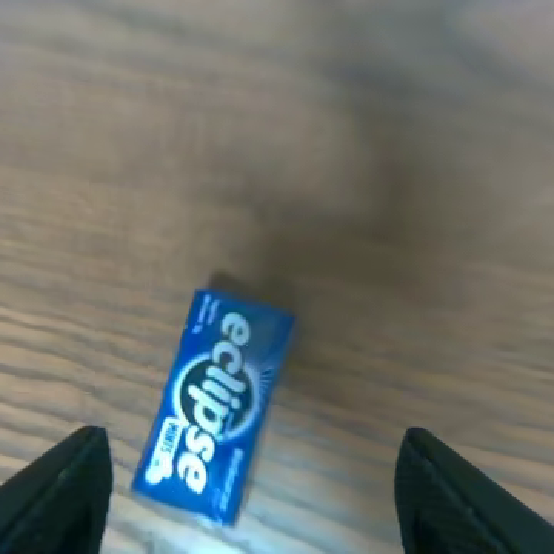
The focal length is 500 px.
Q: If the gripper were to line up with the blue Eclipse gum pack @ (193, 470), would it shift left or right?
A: left
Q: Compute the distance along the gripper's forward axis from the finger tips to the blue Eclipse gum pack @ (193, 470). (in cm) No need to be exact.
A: 6
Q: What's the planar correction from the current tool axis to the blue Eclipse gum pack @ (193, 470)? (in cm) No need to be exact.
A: left by 2 and down by 6
